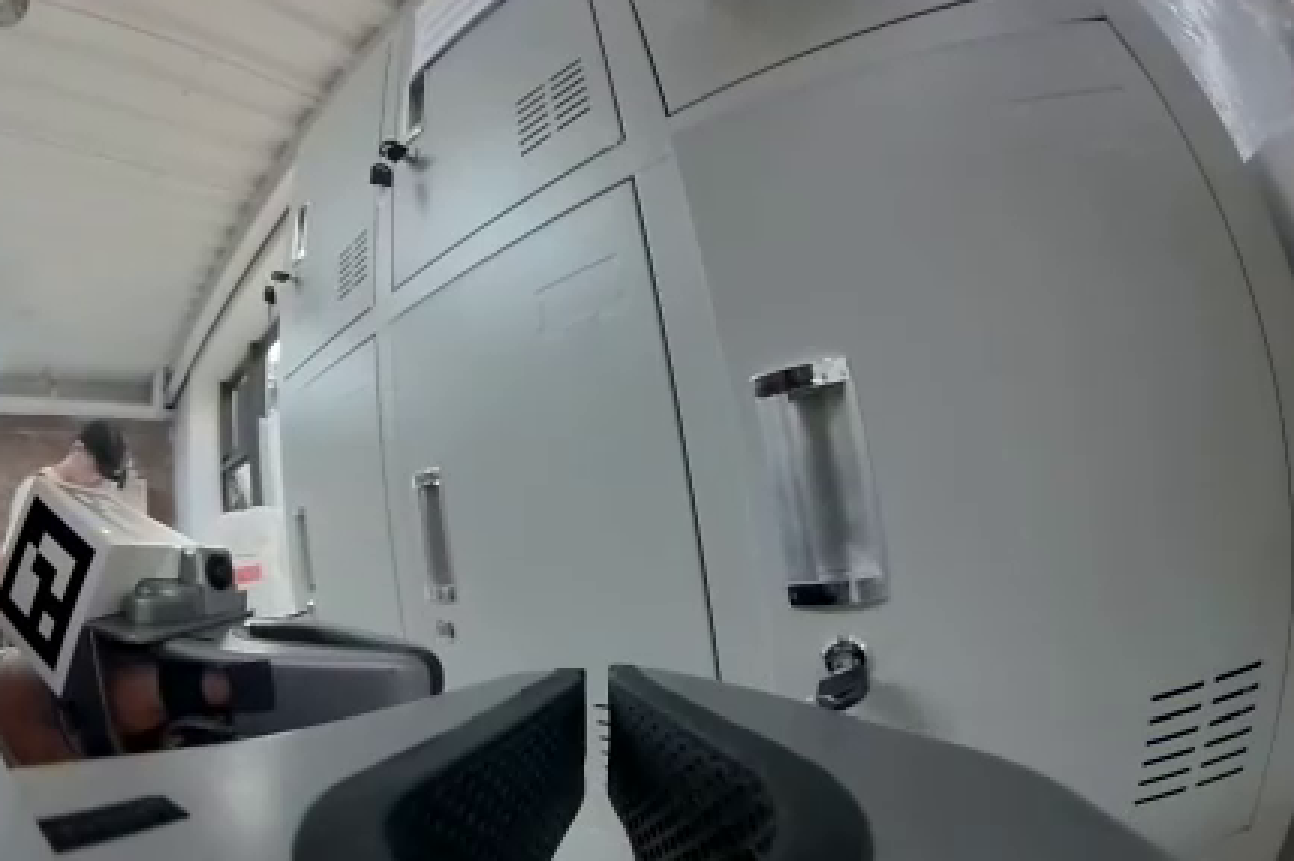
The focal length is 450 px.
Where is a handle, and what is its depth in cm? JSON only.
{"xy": [823, 483], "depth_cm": 18.6}
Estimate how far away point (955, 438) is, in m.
0.162
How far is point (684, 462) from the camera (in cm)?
23.7
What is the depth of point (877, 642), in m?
0.171
